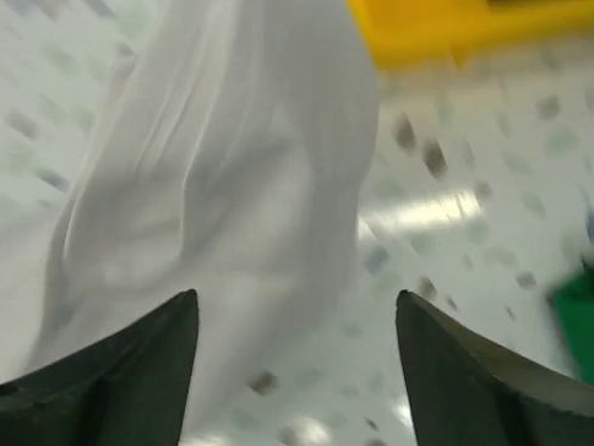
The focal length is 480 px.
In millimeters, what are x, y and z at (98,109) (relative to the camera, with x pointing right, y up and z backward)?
(-129, 73, -316)

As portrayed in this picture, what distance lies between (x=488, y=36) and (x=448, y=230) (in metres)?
0.109

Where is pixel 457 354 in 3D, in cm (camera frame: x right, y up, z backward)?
(3.1, -2.6, -9.3)

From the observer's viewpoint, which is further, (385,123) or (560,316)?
(385,123)

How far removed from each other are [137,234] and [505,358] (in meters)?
0.251

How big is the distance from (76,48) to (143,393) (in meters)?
0.294

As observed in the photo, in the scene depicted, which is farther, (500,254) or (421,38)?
(500,254)

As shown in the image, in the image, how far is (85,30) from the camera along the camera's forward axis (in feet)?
1.063

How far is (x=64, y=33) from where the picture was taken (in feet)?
1.066

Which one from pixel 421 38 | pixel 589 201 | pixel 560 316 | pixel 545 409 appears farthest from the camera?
pixel 589 201

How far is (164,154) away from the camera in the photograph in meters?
0.296

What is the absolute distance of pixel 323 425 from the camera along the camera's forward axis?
0.281 m

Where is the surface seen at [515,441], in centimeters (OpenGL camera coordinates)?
(3.1, -3.1, -6.6)

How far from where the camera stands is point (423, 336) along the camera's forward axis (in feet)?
0.386

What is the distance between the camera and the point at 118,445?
0.271 ft

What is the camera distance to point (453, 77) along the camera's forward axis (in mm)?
301

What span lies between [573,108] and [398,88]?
0.107 m

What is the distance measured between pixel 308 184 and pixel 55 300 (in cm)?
17.6

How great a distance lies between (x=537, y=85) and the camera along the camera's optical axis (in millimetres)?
296

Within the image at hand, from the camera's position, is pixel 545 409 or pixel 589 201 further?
pixel 589 201

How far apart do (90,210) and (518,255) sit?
10.34 inches

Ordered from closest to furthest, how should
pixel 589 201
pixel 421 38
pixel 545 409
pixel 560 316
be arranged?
pixel 545 409 → pixel 421 38 → pixel 560 316 → pixel 589 201

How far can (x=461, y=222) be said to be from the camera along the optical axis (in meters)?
0.290
